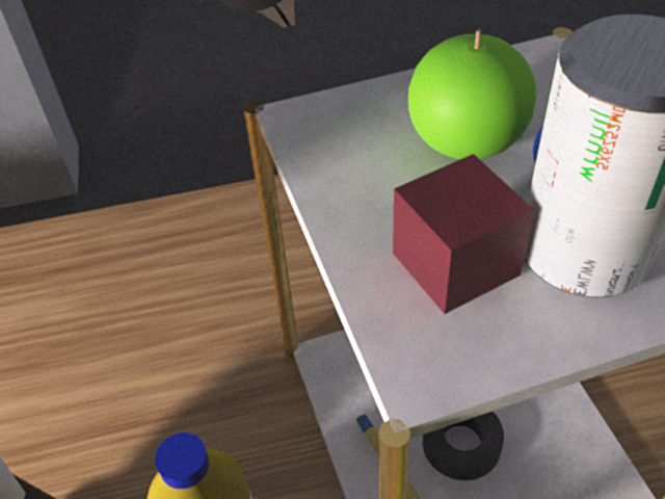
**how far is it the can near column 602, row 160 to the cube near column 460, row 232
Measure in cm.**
around 6.9 cm

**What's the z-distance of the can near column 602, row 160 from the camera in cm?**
around 30.5 cm

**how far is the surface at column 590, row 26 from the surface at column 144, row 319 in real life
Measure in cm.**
around 53.8 cm

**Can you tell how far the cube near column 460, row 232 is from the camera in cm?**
around 34.0 cm

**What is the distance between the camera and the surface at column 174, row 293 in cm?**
around 75.4 cm

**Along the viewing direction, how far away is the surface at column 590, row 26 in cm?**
around 31.4 cm

